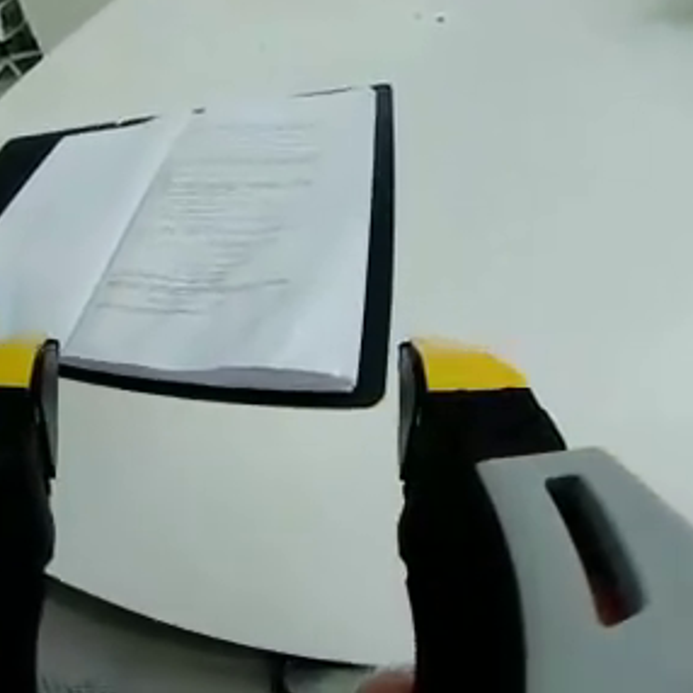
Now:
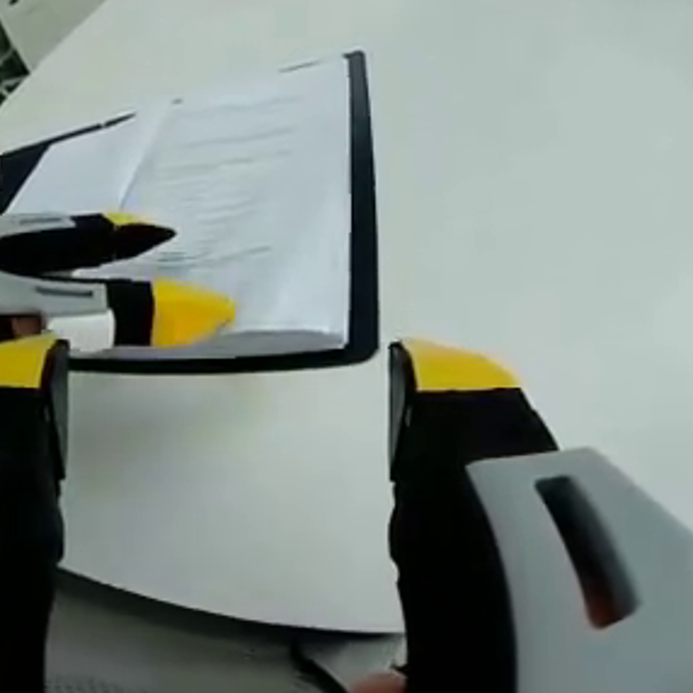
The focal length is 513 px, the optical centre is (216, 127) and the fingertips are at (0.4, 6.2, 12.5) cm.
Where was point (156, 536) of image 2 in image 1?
[151, 552]
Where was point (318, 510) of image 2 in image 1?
[318, 540]
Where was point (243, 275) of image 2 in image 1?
[257, 306]
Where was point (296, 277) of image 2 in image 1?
[311, 314]
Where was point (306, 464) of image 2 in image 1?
[308, 496]
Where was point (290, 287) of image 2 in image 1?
[304, 324]
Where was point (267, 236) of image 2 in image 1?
[285, 268]
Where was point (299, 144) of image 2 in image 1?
[321, 174]
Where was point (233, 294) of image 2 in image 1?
[246, 325]
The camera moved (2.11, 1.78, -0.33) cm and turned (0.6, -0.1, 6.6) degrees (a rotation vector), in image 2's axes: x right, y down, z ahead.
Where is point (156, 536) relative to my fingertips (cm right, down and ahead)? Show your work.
In image 1: (151, 552)
Lens distortion: too large to triangulate
Depth by eye ≈ 18.1 cm
Right of the camera ≈ -2.8 cm
Down from the camera ≈ 19.0 cm
From the fingertips = (right, down, depth) − fingertips = (-2.8, 19.0, 18.1) − (0.4, 6.2, 12.5) = (-3.2, 12.8, 5.6) cm
Would closing now pinch that exact spot? no
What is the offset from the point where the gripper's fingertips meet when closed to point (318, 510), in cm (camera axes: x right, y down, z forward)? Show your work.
In image 1: (318, 540)
Lens distortion: too large to triangulate
Depth by eye ≈ 16.9 cm
Right of the camera ≈ 4.3 cm
Down from the camera ≈ 16.1 cm
From the fingertips = (right, down, depth) − fingertips = (4.3, 16.1, 16.9) − (0.4, 6.2, 12.5) = (3.9, 9.9, 4.4) cm
Would closing now pinch that exact spot? no
